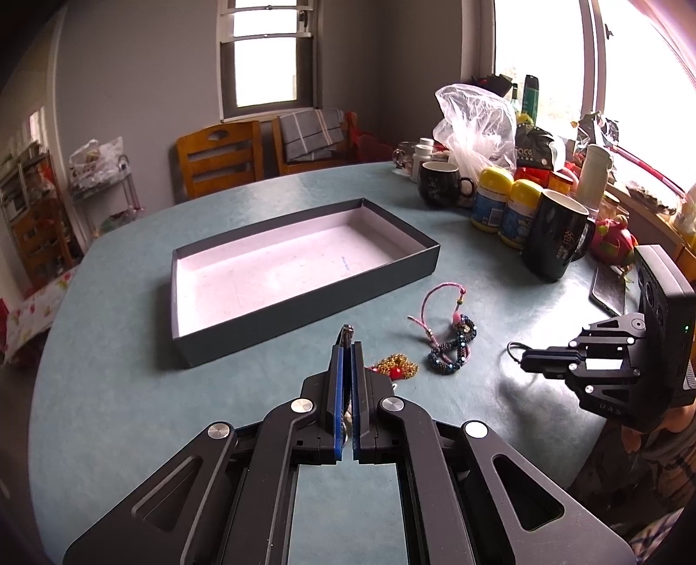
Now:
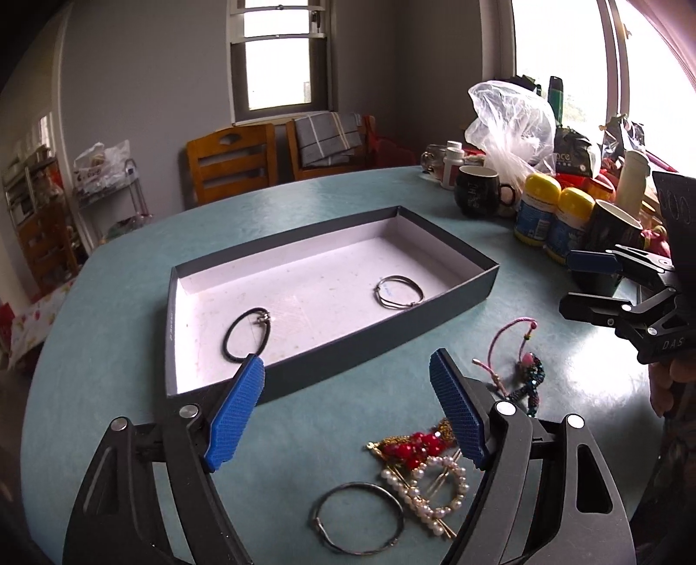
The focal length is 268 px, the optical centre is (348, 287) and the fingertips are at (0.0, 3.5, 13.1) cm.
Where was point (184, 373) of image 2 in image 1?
[183, 327]
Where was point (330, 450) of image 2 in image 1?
[291, 380]
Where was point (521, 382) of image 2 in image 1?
[453, 338]
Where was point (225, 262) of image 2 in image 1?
[216, 246]
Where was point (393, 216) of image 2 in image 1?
[358, 207]
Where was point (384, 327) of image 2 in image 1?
[336, 288]
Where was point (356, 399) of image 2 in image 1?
[315, 344]
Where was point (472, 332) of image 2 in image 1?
[414, 298]
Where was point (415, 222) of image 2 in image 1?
[376, 212]
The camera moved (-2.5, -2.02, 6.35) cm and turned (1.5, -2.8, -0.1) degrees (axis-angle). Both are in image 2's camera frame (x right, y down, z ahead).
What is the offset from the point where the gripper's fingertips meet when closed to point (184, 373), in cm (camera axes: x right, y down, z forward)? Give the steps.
In image 1: (183, 327)
Lens distortion: too large to triangulate
Depth by eye ≈ 17.5 cm
Right of the camera ≈ -12.9 cm
Down from the camera ≈ 6.8 cm
From the fingertips = (right, down, depth) − fingertips = (-12.9, 6.8, 17.5) − (0.0, 3.5, 13.1) = (-12.9, 3.3, 4.4) cm
Between the fingers? no
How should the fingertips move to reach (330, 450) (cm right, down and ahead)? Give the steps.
In image 1: (291, 380)
Lens distortion: too large to triangulate
Depth by eye ≈ 14.7 cm
Right of the camera ≈ -1.1 cm
Down from the camera ≈ 10.3 cm
From the fingertips = (right, down, depth) − fingertips = (-1.1, 10.3, 14.7) − (0.0, 3.5, 13.1) = (-1.1, 6.8, 1.6) cm
Between the fingers? no
